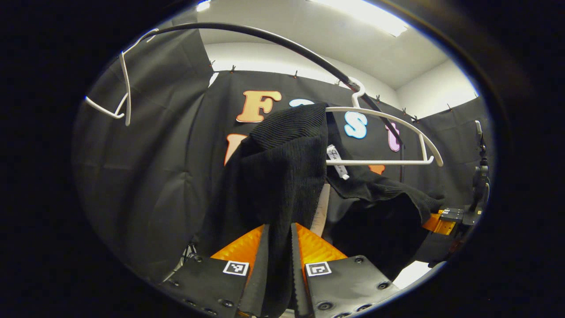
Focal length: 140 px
Identify the one closer to the camera: pixel [197, 174] or the black knit garment seen at [287, 168].
=> The black knit garment seen at [287, 168]
Identify the one closer to the camera: pixel [342, 127] or pixel [325, 65].
=> Pixel [325, 65]
Now find how far the black knit garment seen at [287, 168] is from pixel [325, 65].
=> Approx. 0.218 m
Using depth, how far is pixel [220, 143] from pixel [369, 127]?
=> Approx. 1.103 m
dist pixel [197, 174] to pixel [222, 70]?
=> Approx. 1.040 m
